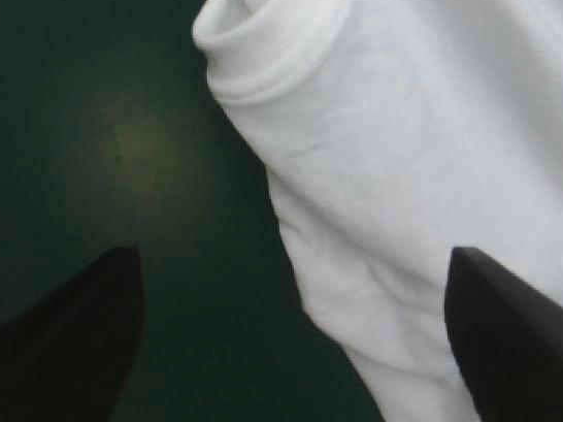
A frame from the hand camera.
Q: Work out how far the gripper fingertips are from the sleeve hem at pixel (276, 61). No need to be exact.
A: 9 cm
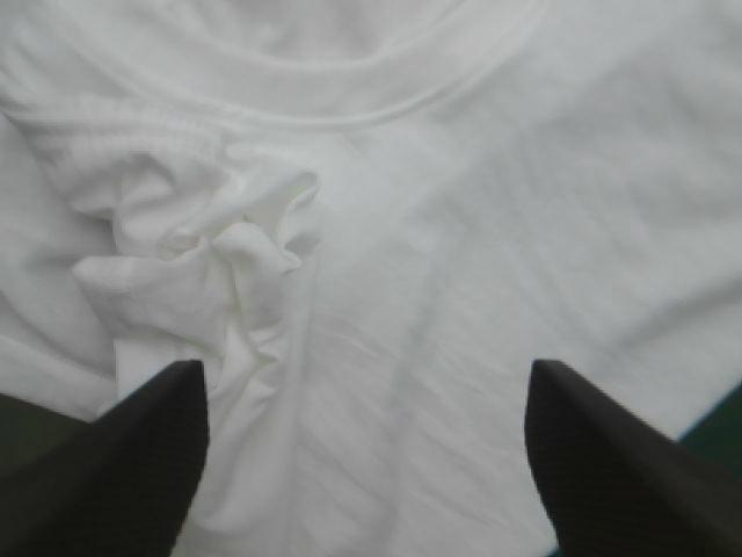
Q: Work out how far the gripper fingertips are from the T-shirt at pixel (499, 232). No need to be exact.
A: 12 cm
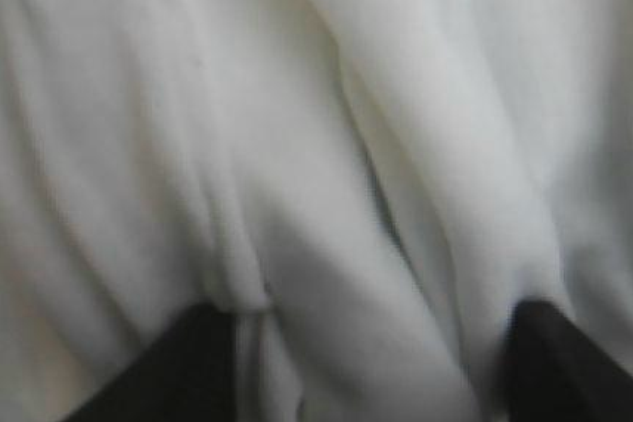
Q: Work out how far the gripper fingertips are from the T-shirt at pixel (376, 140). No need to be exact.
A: 4 cm
